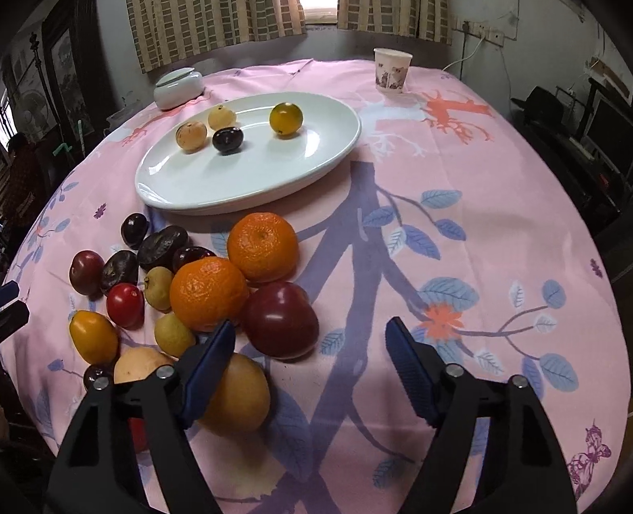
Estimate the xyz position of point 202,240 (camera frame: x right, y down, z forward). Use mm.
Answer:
(-93, -14, 187)

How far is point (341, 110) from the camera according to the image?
25.6cm

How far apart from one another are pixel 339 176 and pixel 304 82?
0.360 metres

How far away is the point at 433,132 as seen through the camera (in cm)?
26.2

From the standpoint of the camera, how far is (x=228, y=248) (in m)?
0.149

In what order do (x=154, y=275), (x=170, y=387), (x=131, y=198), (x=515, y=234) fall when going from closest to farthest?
(x=170, y=387) < (x=154, y=275) < (x=515, y=234) < (x=131, y=198)

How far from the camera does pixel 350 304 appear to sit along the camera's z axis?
14.7 cm

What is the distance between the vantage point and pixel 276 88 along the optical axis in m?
0.416

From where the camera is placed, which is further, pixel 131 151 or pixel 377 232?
pixel 131 151

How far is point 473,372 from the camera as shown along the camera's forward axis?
11.0 cm

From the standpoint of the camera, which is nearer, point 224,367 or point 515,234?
point 224,367

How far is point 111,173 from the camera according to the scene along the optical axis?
0.956ft

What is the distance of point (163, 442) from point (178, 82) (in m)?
0.662

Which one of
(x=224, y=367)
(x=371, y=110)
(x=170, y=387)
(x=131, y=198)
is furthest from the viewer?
(x=371, y=110)

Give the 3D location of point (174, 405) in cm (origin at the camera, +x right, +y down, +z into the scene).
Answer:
(-4.4, 4.6, 5.7)

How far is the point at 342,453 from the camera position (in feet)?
0.316

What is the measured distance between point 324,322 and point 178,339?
0.087 metres

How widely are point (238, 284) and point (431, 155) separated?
0.760 feet

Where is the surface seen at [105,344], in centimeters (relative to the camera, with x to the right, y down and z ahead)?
(-14.2, 5.9, 11.4)

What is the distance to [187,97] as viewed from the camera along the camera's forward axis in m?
0.452

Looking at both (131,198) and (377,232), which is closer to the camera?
(377,232)

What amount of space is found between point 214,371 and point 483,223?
21.2cm

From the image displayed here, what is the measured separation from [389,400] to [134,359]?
141 millimetres
